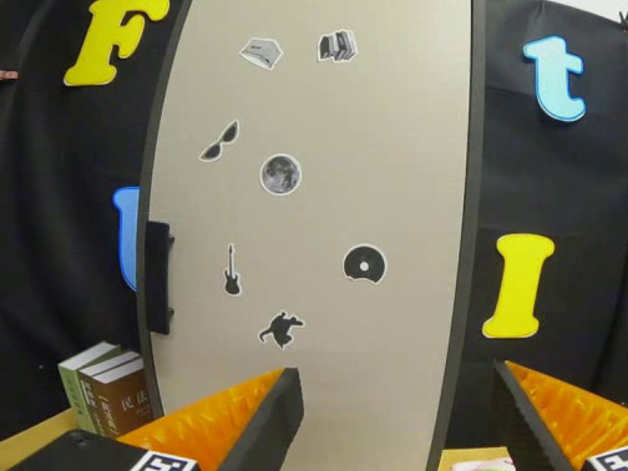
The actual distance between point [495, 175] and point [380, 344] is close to 0.718 m.
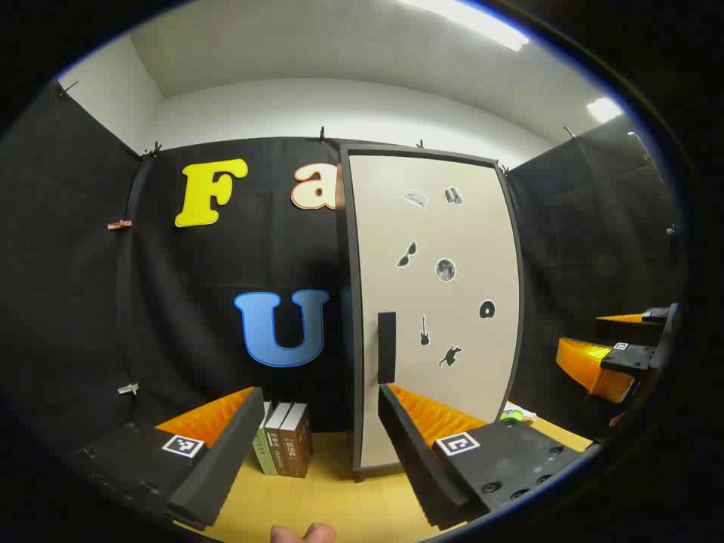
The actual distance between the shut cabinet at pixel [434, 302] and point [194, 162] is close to 0.999 m.
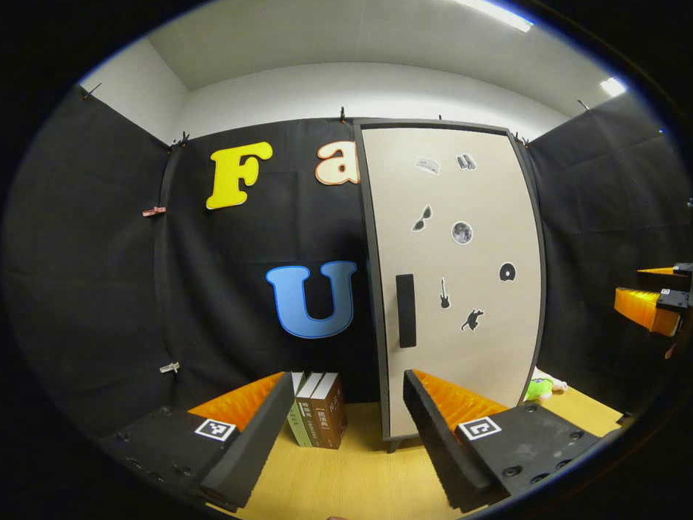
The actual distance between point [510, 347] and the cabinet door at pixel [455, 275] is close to 0.235 m.
